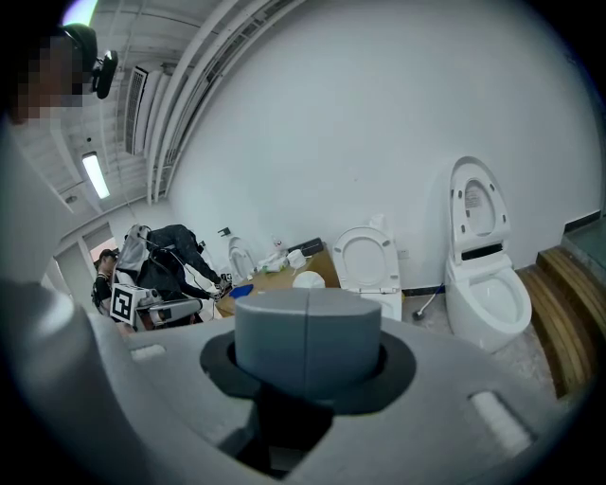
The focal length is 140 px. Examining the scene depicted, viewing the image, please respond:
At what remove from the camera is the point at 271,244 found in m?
1.56

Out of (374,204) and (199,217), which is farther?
(199,217)

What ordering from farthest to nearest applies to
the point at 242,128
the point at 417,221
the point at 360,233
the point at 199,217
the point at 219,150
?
1. the point at 199,217
2. the point at 219,150
3. the point at 242,128
4. the point at 417,221
5. the point at 360,233

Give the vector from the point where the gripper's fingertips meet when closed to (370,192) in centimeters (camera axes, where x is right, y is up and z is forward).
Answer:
(44.9, 36.6, 78.6)

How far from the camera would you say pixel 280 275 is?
100.1cm

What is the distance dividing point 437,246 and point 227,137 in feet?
7.13

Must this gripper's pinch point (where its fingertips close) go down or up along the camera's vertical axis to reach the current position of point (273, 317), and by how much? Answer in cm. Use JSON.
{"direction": "up", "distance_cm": 2.1}

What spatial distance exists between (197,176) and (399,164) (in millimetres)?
2523

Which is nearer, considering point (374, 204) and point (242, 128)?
point (374, 204)

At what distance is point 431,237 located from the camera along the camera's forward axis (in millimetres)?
803

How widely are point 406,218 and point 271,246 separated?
1.31 meters

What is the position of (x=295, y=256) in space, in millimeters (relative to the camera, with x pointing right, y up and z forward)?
(-65, -119, 979)

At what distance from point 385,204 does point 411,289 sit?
2.530 ft

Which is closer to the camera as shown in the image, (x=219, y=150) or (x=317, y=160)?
(x=317, y=160)

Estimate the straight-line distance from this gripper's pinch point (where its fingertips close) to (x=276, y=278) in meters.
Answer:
0.93

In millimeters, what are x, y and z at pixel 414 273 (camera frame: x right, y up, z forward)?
(863, -272, 956)

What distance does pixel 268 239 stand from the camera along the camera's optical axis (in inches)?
60.79

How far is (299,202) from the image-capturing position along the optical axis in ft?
3.87

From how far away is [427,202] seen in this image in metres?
0.74

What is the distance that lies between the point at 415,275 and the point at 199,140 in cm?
291.0

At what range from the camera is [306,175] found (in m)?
1.05

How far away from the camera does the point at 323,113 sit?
797mm

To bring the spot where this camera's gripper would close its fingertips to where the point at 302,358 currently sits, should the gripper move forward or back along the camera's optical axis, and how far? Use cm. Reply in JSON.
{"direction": "back", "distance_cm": 5.4}

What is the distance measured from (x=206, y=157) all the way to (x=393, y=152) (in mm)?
2086

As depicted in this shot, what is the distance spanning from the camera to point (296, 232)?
1322mm

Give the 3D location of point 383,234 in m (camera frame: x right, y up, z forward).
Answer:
(0.396, 0.023, 0.674)

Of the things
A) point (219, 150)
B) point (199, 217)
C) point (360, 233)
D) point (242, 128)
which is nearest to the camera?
point (360, 233)
